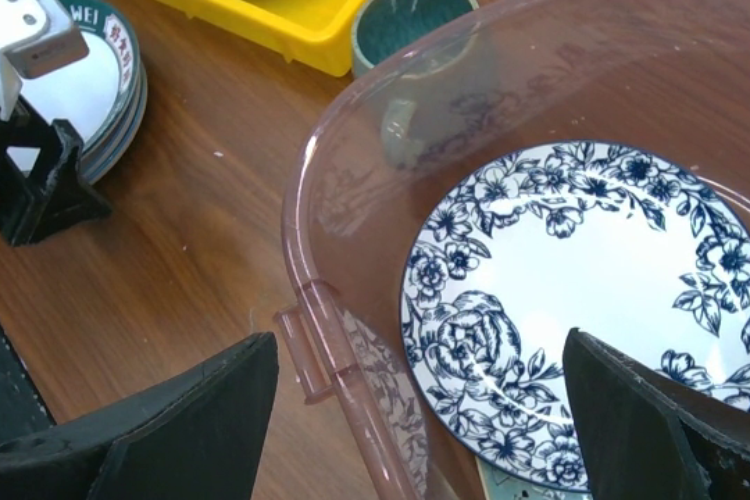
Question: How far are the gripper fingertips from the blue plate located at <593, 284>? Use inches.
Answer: 8.8

